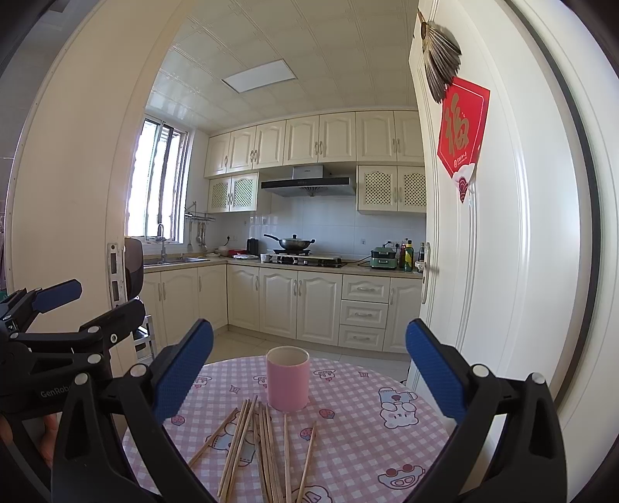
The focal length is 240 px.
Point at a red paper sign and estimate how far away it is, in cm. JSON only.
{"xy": [465, 103], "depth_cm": 44.0}
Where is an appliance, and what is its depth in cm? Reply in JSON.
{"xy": [310, 180], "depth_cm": 214.7}
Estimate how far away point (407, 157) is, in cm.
189.7
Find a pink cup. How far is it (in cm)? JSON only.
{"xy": [289, 381], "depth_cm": 37.0}
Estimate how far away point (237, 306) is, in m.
2.351
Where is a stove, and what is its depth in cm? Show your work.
Pixel: (291, 259)
Edge pixels: (274, 258), (342, 262)
Span in the image = sqrt((342 - 274)^2 + (262 - 258)^2) = 68 px
Physical span: about 65.7 cm
Distance from the camera = focal length * physical span / span in the image = 240 * 65.7 / 68 = 231.9 cm
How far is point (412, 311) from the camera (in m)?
1.779
